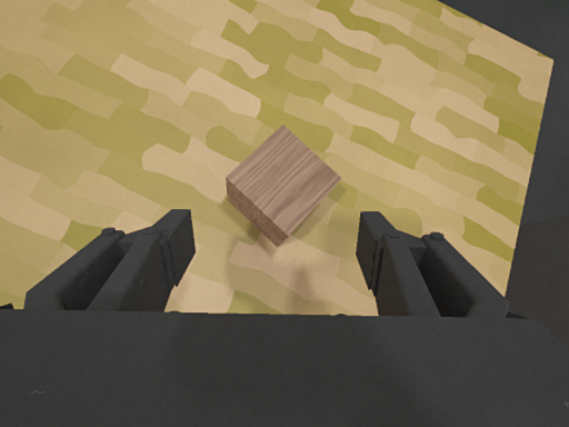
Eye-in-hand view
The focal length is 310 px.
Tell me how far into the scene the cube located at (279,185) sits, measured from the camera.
0.198 m.
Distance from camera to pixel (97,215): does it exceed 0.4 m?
No.
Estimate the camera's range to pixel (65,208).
0.226 m.
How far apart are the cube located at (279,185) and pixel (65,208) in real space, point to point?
0.160 m.
